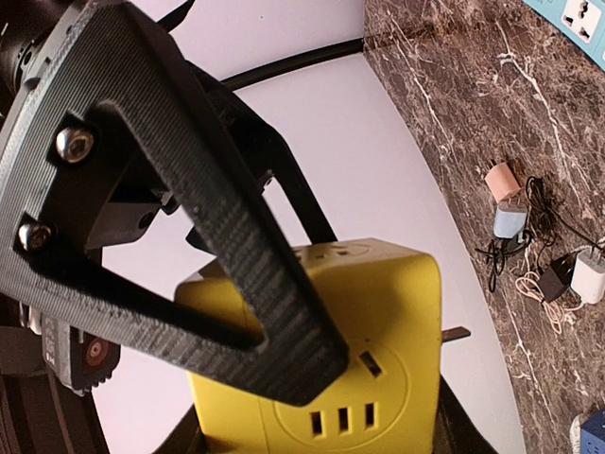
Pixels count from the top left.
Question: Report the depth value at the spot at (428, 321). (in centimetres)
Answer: 7 centimetres.

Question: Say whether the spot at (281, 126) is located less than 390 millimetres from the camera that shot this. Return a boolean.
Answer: False

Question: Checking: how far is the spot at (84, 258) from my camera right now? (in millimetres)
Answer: 64 millimetres.

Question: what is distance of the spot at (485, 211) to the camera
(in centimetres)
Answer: 47 centimetres.

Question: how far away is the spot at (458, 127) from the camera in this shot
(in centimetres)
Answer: 46 centimetres.

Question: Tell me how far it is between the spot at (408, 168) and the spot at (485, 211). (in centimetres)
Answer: 25 centimetres.

